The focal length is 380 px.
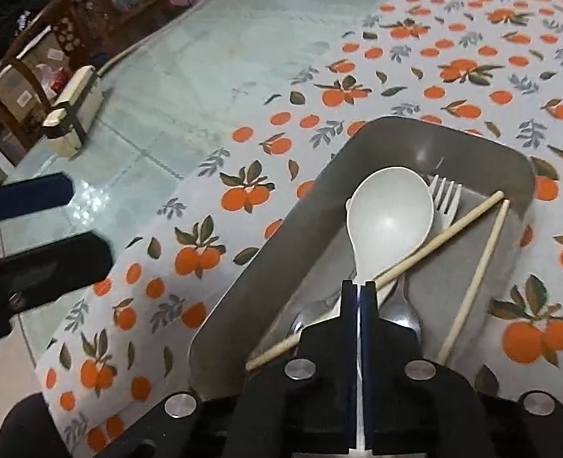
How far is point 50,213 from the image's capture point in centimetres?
46.7

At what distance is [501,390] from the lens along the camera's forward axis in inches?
6.66

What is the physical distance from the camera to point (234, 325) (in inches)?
8.70

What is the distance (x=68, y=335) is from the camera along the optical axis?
31.7 centimetres

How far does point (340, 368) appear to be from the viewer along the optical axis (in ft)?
0.27

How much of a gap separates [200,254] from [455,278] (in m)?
0.20

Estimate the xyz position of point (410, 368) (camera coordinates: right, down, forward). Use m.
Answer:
(0.028, 0.032, 0.079)

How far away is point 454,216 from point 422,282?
0.05m

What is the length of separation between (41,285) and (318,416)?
9.2 cm

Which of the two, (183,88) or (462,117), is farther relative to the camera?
(183,88)

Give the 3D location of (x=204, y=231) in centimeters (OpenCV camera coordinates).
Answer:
(-6.6, 0.3, 32.1)

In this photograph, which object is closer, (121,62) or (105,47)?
(121,62)

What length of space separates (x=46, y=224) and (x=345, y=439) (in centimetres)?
51.7

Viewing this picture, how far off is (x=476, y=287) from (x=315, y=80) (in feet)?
0.93

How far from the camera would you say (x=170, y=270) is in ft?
1.02

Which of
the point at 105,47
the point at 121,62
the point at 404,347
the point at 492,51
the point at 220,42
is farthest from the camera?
the point at 105,47

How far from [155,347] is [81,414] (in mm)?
101

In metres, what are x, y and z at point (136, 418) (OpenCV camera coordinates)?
(-0.115, 0.140, 0.246)

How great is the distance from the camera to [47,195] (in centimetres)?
18.1

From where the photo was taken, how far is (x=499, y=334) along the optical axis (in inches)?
7.33

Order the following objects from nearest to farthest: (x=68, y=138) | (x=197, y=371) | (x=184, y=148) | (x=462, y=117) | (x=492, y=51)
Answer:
(x=197, y=371) → (x=462, y=117) → (x=492, y=51) → (x=184, y=148) → (x=68, y=138)

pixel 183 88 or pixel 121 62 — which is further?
pixel 121 62

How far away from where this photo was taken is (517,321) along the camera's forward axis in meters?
0.18
